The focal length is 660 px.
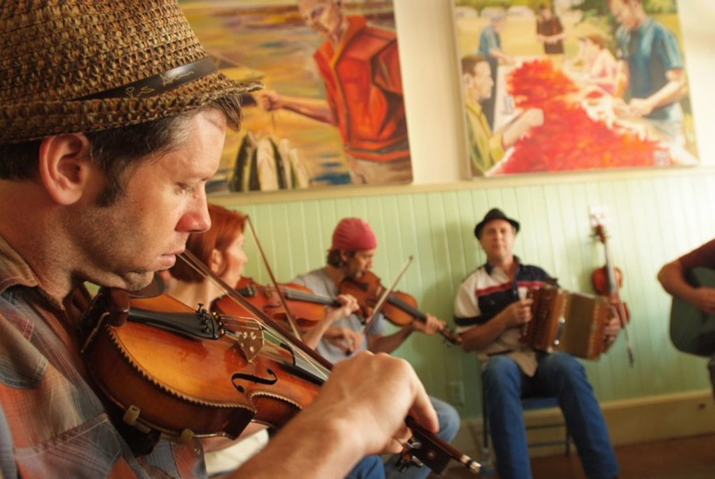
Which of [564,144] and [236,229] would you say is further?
[564,144]

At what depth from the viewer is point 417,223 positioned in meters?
3.67

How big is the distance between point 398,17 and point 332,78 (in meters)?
0.56

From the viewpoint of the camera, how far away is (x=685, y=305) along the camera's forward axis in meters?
3.19

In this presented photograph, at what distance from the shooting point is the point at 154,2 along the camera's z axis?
0.77 metres

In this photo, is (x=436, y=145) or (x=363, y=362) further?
(x=436, y=145)

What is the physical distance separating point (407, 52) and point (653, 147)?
154 centimetres

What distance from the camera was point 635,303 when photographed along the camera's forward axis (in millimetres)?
3879

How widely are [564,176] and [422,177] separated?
0.84m

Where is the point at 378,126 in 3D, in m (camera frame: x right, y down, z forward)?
(0.11, -0.62, 3.63)

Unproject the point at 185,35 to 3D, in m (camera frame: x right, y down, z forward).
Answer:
(-0.21, -0.24, 0.80)

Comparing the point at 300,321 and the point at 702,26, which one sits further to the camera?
the point at 702,26

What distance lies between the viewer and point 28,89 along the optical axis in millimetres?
698

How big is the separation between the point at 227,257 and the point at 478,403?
6.00 ft

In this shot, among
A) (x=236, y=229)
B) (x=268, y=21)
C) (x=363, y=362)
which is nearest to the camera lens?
(x=363, y=362)

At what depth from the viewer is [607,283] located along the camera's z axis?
3719mm

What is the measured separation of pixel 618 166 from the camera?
3.86 metres

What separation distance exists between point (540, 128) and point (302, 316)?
1852 mm

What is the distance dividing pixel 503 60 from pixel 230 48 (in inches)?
60.3

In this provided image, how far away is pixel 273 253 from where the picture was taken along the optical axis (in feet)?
11.5

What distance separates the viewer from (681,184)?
156 inches

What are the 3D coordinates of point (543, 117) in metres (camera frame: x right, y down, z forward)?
(1.07, -0.70, 3.82)

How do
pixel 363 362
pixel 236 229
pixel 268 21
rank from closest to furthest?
pixel 363 362 < pixel 236 229 < pixel 268 21
